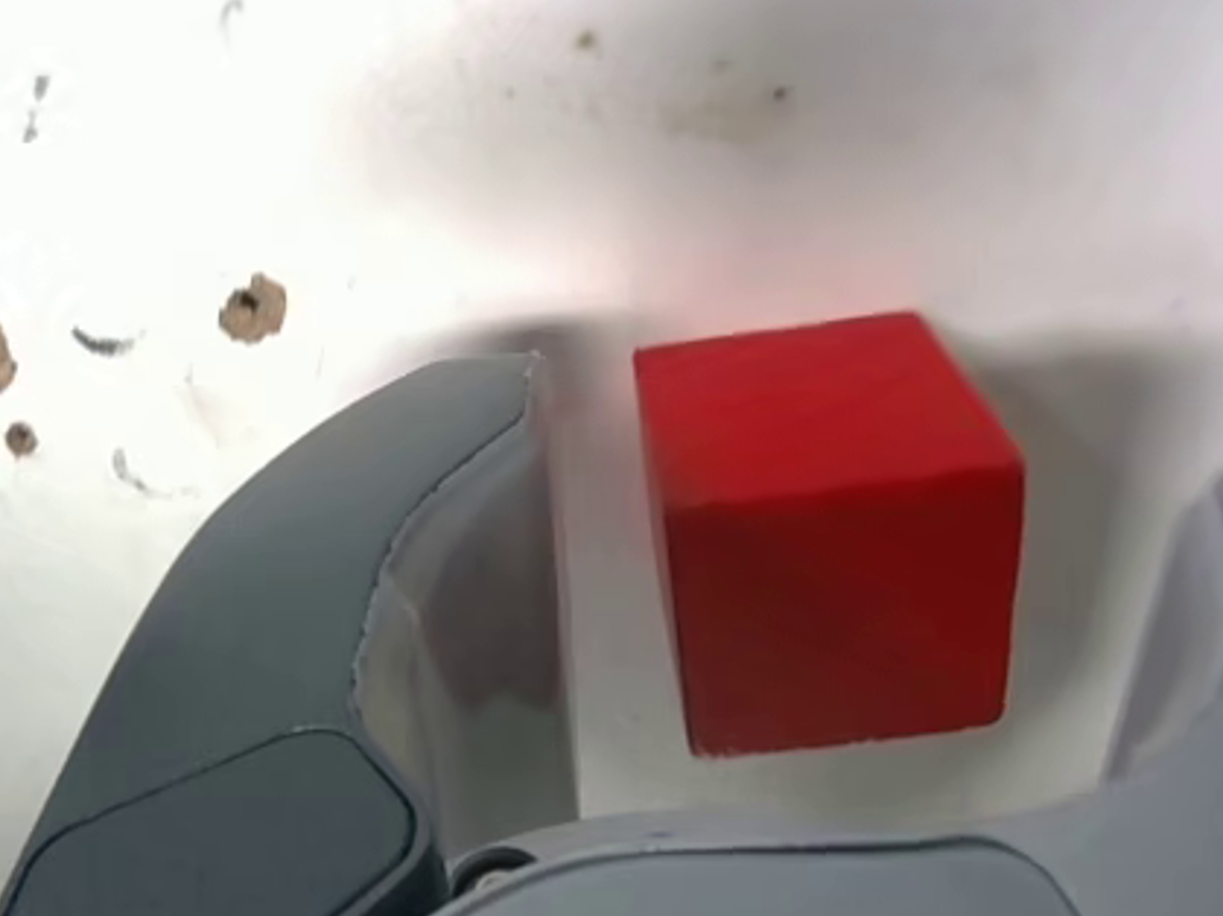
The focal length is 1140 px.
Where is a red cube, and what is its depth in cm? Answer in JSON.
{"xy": [836, 535], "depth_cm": 12.5}
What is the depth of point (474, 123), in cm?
14.0
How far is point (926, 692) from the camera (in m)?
0.14
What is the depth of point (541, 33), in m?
0.13
